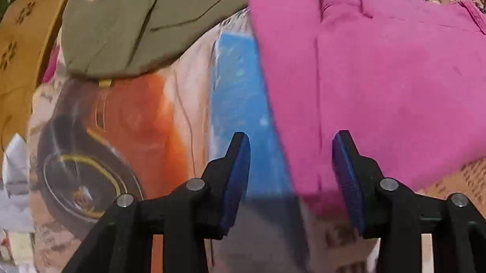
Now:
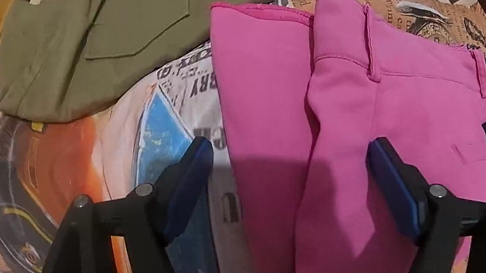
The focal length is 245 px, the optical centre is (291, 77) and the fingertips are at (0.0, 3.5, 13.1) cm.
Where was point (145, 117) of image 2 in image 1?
[216, 44]
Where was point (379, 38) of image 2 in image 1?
out of view
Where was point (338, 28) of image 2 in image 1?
out of view
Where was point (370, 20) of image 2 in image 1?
out of view
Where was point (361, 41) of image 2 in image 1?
out of view
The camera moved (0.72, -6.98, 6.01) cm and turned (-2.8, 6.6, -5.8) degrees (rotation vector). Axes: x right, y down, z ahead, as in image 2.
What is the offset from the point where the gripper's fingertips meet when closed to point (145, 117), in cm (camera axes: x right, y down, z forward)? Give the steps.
Match in image 1: (216, 44)
Lens distortion: too large to triangulate
Depth ~ 12.7 cm
Right of the camera ~ -8.8 cm
Down from the camera ~ 2.4 cm
Offset = (right, down, depth) - fingertips = (-8.8, 2.4, 12.7) - (0.0, 3.5, 13.1) = (-8.8, -1.1, -0.4) cm
Between the fingers? no
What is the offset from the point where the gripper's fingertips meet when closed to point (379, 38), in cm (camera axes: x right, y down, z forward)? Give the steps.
Match in image 1: out of view, so can't triangulate
Depth ~ 14.2 cm
Right of the camera ~ 5.4 cm
Down from the camera ~ -2.4 cm
Offset = (right, down, depth) - fingertips = (5.4, -2.4, 14.2) - (0.0, 3.5, 13.1) = (5.4, -5.9, 1.1) cm
Between the fingers? no
